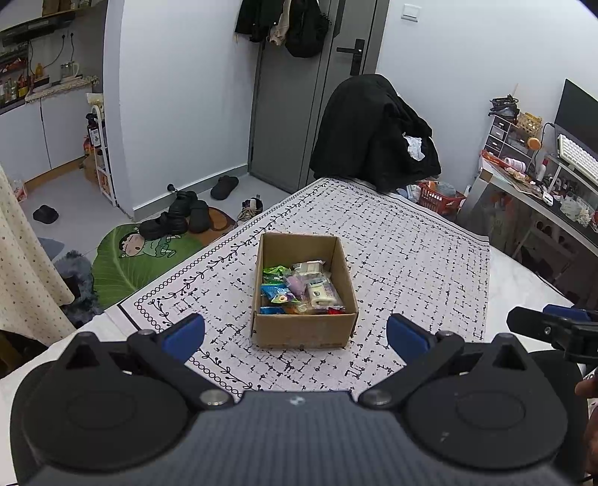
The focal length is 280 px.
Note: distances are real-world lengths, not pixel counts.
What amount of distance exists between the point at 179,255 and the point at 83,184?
49.67 inches

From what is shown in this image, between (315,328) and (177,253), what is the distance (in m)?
1.017

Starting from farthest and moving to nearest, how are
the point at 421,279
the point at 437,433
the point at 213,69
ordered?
1. the point at 213,69
2. the point at 421,279
3. the point at 437,433

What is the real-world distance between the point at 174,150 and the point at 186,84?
0.384 meters

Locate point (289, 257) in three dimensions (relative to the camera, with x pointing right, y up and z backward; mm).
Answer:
(-14, -16, -571)

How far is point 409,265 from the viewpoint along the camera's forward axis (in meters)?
0.648

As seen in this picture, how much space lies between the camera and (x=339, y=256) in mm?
527

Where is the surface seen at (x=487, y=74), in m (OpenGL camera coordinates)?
(0.839, 0.767, -0.815)

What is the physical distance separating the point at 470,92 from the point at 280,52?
111.8cm

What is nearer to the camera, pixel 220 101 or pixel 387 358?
pixel 387 358

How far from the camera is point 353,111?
84.6 cm

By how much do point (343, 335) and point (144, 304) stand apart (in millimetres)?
362

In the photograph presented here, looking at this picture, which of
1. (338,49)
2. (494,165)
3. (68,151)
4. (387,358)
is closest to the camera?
(387,358)

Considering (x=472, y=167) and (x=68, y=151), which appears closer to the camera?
(x=472, y=167)

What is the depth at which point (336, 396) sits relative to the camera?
0.060m

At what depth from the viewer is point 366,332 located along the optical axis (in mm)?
483

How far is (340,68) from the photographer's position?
1246 millimetres

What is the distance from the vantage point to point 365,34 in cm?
106.3

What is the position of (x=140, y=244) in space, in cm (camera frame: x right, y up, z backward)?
(-78.0, 2.4, -123.4)

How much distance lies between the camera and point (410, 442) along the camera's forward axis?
0.140 feet

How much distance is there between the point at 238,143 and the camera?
1.774m

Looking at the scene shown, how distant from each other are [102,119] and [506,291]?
1.936 m

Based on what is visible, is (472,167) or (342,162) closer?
(342,162)
